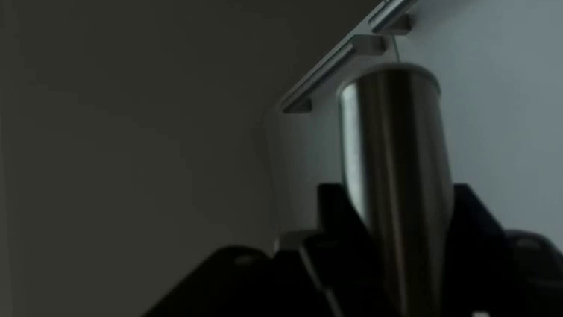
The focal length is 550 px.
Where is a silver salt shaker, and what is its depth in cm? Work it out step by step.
Location: (398, 151)
Edges: (354, 207), (453, 192)
Size in the image = √((453 − 354)² + (207 − 192)²) = 100 px
Real size ≈ 2.6 cm
Depth = focal length × real size ÷ size in the image = 550 × 2.6 ÷ 100 = 14.3 cm
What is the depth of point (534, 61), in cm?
36.5
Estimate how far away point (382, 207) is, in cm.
13.6
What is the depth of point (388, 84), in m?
0.15
